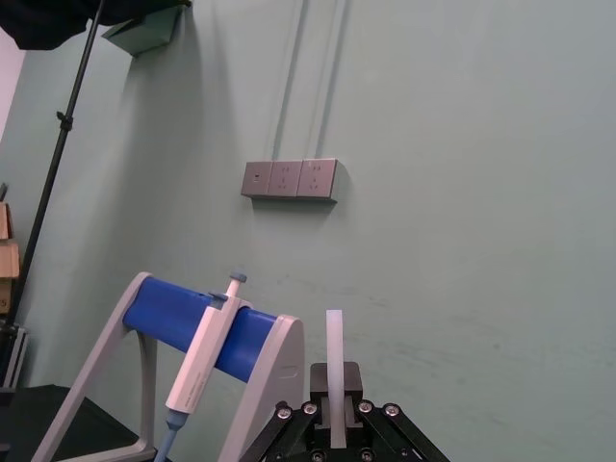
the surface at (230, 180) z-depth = 1.034 meters
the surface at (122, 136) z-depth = 1.414 meters
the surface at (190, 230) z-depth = 1.084 meters
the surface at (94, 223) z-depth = 1.395 meters
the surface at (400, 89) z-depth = 0.802 meters
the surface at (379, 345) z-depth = 0.712 meters
